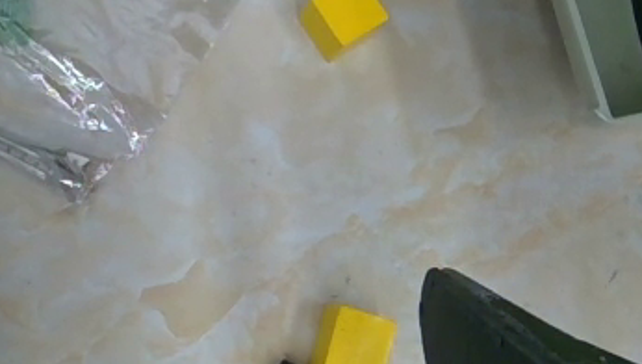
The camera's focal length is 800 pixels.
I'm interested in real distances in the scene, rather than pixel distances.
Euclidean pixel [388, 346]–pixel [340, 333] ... 2 cm
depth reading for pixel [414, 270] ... 36 cm
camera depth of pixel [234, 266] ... 34 cm
